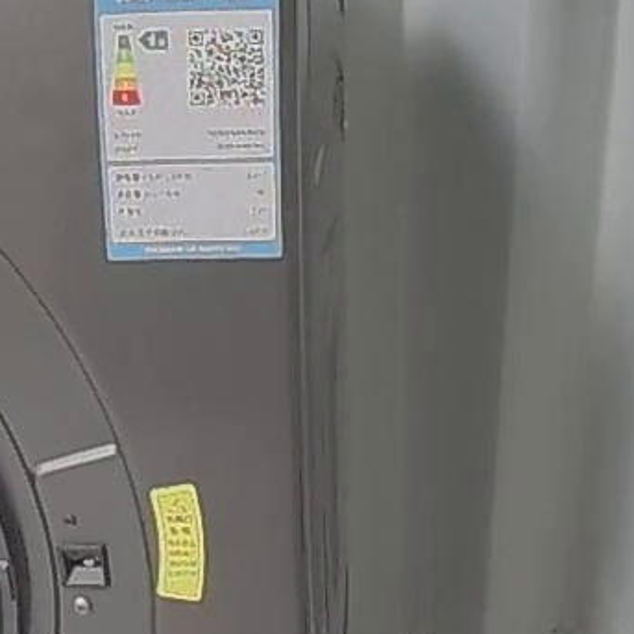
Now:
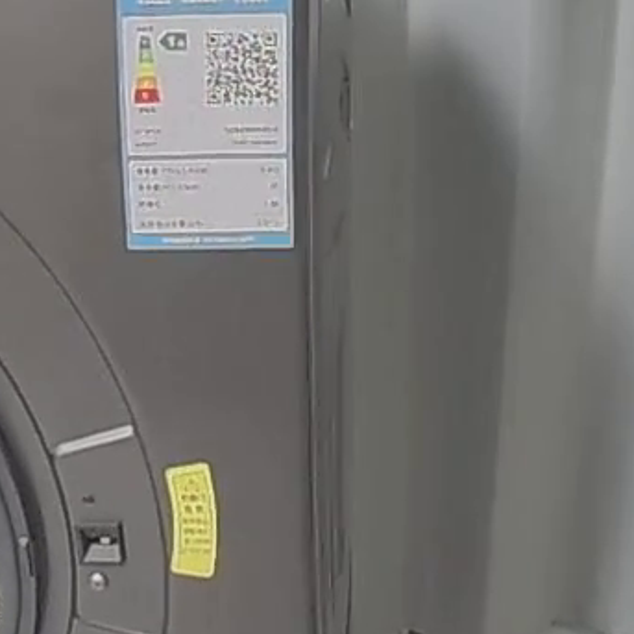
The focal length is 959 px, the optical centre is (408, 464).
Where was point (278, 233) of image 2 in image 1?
[264, 241]
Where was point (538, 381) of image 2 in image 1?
[538, 388]
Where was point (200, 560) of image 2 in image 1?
[186, 584]
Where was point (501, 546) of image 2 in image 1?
[501, 555]
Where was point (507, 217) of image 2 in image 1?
[506, 220]
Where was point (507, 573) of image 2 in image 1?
[507, 583]
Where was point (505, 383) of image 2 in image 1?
[504, 390]
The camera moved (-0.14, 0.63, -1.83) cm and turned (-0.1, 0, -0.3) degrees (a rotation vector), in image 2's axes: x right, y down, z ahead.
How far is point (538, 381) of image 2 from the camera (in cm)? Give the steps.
Match in image 1: (538, 388)
Lens distortion: small
Without the rotation = (538, 388) rotated by (0.1, 0, 0.3) degrees = (538, 387)
Shift in y = 387 − 381 = 6 px, too small to triangulate
Depth ≈ 99.8 cm
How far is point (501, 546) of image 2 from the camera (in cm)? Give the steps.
Match in image 1: (501, 555)
Lens distortion: small
Without the rotation = (501, 555) rotated by (0.1, 0, 0.3) degrees = (501, 554)
Shift in y = 554 − 546 = 8 px, too small to triangulate
Depth ≈ 104.8 cm
